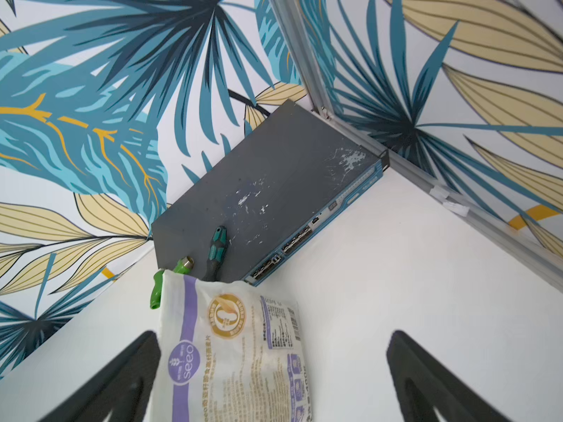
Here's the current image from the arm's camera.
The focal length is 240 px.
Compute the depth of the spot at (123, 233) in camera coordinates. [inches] 22.3 in
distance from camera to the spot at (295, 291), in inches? 15.2 in
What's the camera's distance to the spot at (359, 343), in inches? 12.4 in
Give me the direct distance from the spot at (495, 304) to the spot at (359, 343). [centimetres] 15.7 cm
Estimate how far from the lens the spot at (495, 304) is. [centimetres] 27.8 cm
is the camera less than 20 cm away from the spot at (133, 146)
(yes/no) no
